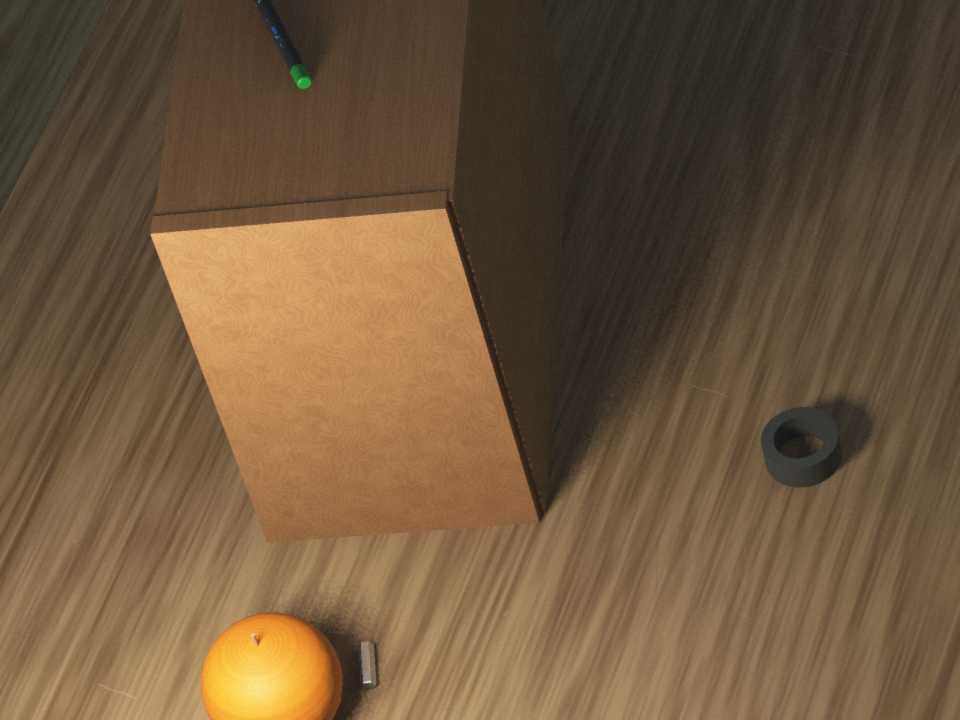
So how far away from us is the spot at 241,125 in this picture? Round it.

It's roughly 8 feet from the lens.

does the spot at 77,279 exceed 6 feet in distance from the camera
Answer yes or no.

Yes

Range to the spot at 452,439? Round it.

Looks like 9 feet.

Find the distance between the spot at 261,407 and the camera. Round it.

It's about 9 feet away.

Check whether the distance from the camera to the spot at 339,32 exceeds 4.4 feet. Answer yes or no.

Yes

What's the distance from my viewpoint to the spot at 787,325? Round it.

9 feet.

